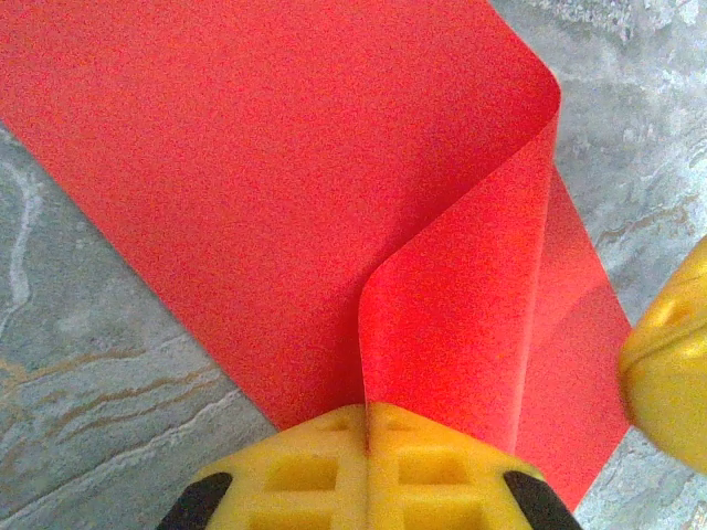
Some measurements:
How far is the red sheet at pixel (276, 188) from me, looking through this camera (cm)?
8.4cm.

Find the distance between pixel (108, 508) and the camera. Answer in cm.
7.4cm.

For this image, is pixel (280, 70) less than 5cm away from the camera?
No.

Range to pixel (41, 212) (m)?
0.068m.

